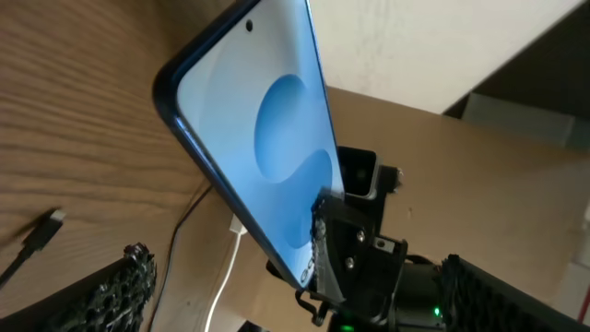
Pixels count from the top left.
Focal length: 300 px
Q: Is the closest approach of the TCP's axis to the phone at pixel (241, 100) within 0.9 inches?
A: Nope
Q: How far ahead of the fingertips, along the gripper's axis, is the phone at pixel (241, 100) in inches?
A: 0.8 inches
